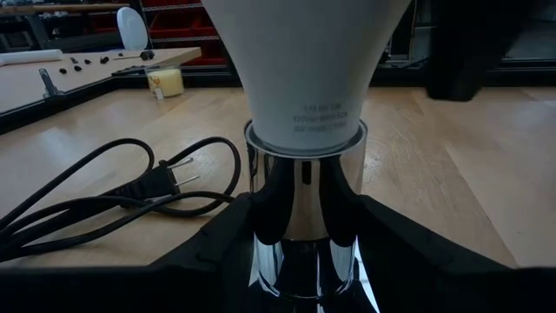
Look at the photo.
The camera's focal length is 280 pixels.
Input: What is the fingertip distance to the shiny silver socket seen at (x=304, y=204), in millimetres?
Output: ~24mm
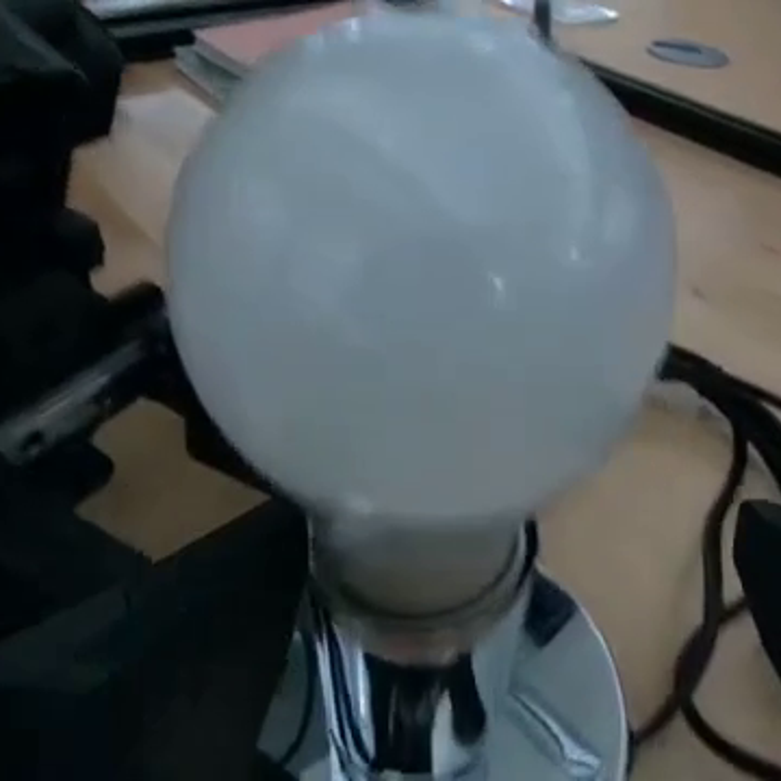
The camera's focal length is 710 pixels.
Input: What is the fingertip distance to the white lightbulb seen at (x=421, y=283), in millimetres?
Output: ~51mm
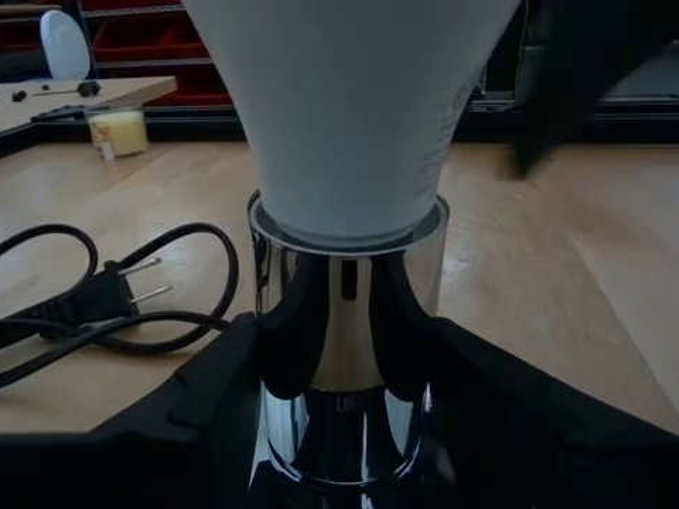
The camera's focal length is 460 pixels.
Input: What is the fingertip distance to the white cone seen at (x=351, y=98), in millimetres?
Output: ~62mm
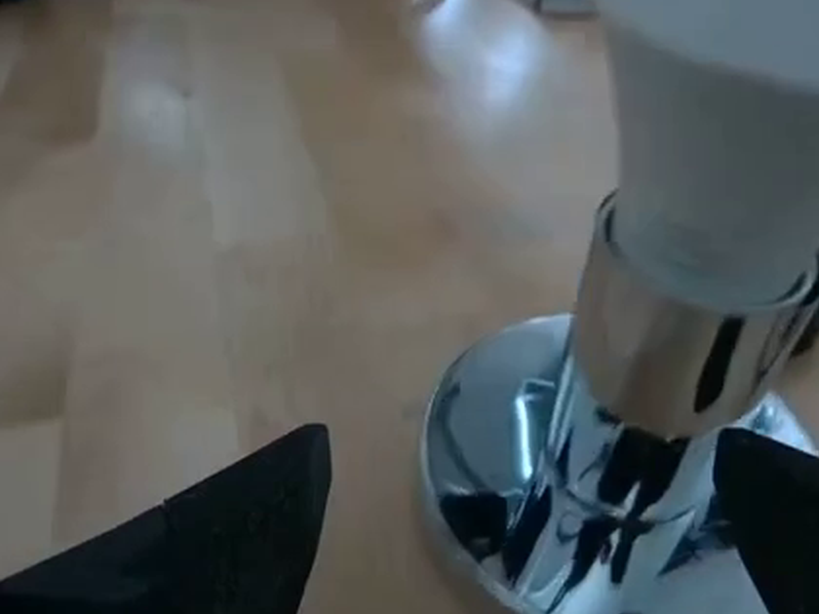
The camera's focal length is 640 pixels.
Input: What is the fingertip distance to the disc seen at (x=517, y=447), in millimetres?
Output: ~41mm
